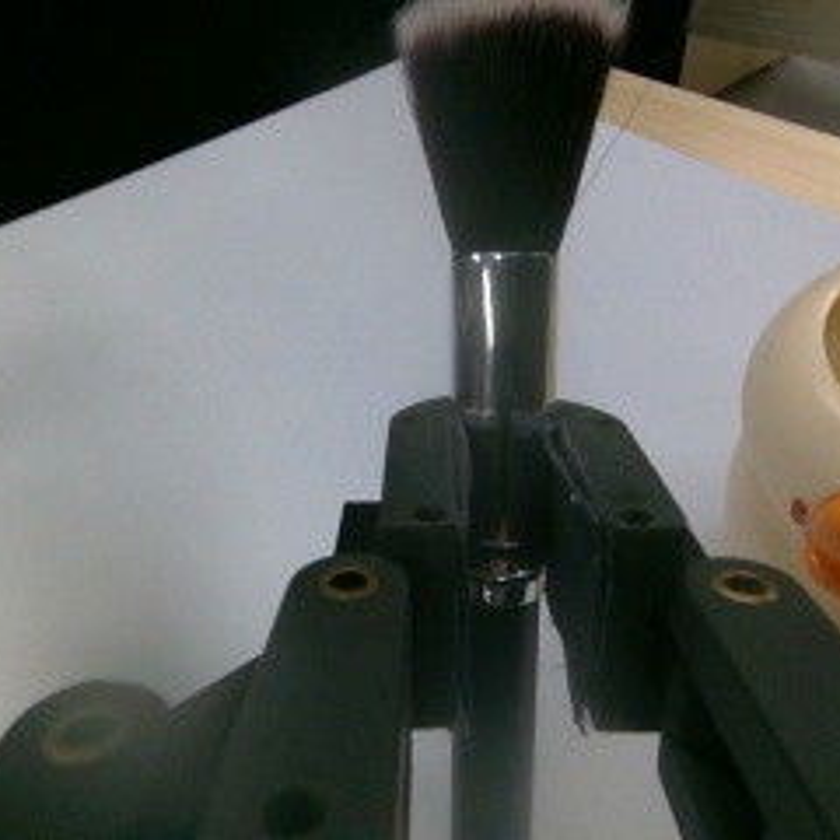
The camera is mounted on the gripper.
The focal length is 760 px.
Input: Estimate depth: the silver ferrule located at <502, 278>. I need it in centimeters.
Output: 8.1 cm.
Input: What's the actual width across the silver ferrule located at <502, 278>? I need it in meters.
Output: 0.010 m.
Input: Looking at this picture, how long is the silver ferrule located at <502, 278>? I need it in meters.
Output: 0.018 m.
